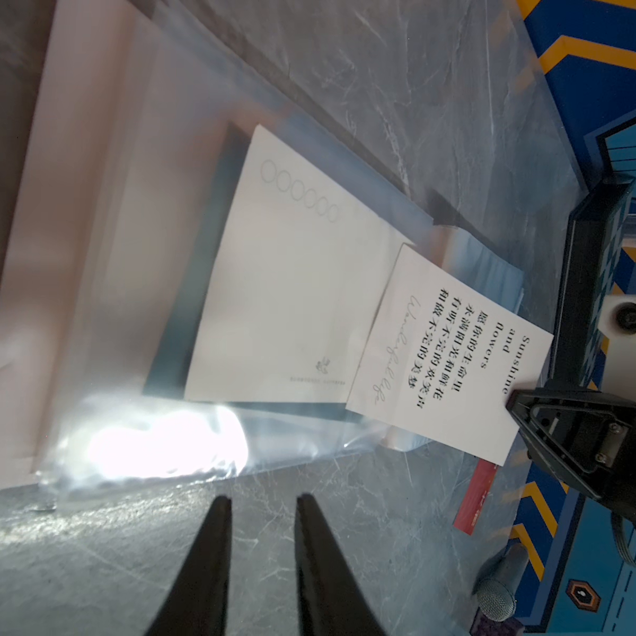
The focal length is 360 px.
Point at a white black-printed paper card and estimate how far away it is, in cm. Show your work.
Pixel: (452, 352)
Edge pixels: (424, 435), (477, 292)
Apparent span = √((477 − 424)² + (435 − 292)²) = 153 px
Real span ≈ 9.5 cm
Distance from the camera = focal length × real span / apparent span = 360 × 9.5 / 153 = 22.4 cm
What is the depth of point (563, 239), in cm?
47.6
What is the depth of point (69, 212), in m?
0.11
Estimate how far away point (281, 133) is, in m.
0.15
